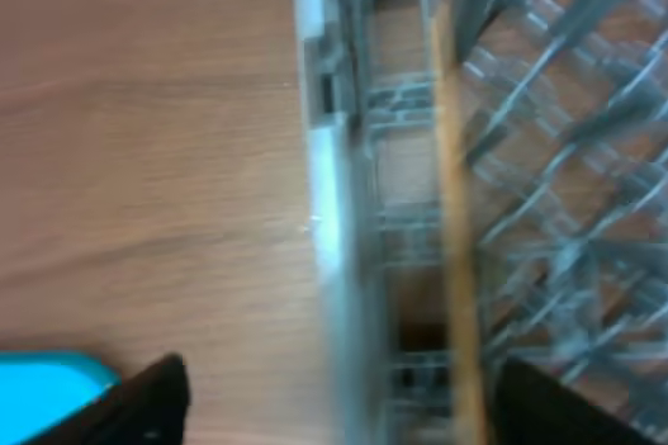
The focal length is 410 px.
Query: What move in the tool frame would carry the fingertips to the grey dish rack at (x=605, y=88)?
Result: 135mm right, then 49mm up, then 149mm forward.
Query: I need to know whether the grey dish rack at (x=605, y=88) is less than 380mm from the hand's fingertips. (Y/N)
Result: Y.
